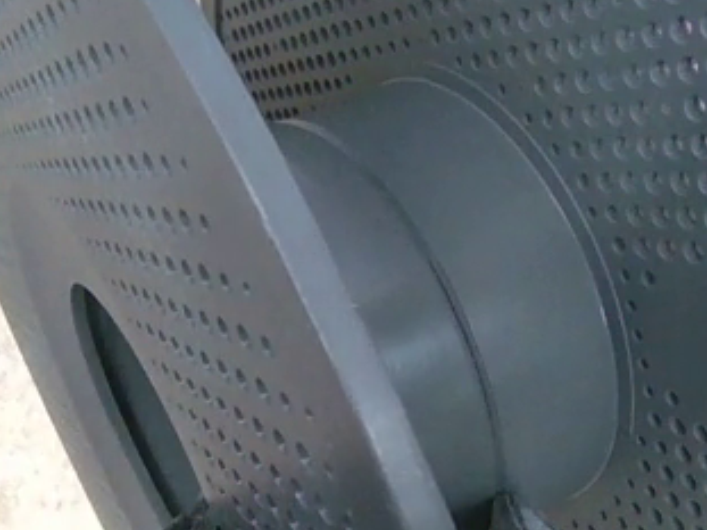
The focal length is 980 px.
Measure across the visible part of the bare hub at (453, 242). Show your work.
Actual span ≈ 7.0 cm
Edge pixels: (381, 88), (570, 494)
Apparent span = √((570 - 381)² + (494 - 88)²) = 448 px
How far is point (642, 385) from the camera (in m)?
0.143
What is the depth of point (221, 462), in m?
0.105
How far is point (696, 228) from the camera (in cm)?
12.3
